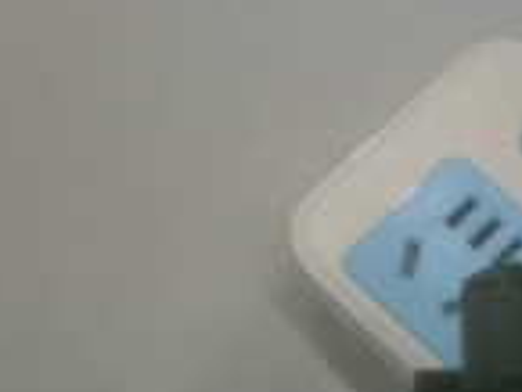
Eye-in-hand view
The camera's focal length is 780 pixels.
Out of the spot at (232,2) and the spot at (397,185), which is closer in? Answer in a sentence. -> The nearer one is the spot at (397,185).
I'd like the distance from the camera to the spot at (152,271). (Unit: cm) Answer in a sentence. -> That's 19.3 cm.
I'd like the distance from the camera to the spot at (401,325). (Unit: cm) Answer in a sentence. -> It's roughly 14.6 cm from the lens.
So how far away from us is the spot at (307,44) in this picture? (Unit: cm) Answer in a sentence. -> Its depth is about 21.1 cm.
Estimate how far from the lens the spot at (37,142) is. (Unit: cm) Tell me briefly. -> About 21.3 cm.
